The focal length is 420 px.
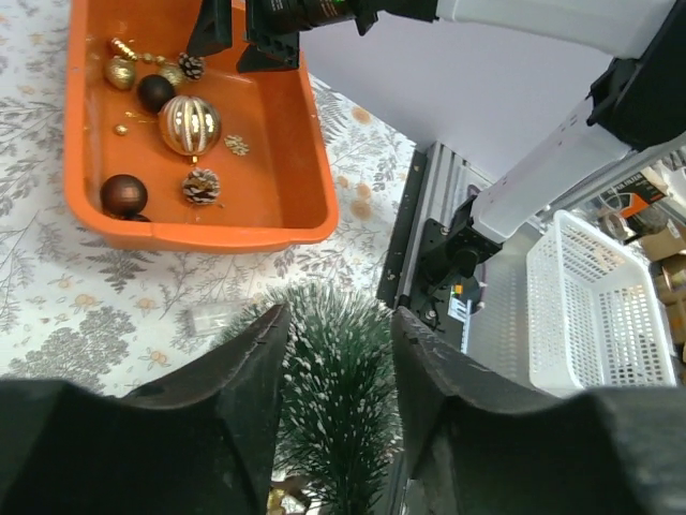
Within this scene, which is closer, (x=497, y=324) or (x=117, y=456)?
(x=117, y=456)

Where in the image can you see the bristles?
[338,386]

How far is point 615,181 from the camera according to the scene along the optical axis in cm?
79.6

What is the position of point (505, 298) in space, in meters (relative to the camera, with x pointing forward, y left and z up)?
(0.748, -0.289, -0.067)

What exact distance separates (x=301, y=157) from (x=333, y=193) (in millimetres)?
84

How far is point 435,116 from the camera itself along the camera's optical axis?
32.32 inches

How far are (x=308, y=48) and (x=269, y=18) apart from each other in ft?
1.211

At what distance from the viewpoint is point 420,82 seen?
772mm

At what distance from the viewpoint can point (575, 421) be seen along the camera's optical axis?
0.041 m

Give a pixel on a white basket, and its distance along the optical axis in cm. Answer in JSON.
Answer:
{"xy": [600, 300], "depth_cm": 86.4}

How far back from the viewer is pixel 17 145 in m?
0.471

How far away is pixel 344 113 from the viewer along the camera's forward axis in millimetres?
763

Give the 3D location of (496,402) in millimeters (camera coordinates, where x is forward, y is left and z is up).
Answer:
(66, -24, -22)

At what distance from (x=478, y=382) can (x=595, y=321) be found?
35.67 inches

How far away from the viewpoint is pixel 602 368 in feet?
2.582

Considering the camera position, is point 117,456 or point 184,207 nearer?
point 117,456

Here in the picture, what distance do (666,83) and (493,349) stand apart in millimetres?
449

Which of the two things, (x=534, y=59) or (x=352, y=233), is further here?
(x=534, y=59)

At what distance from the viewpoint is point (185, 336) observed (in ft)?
1.536
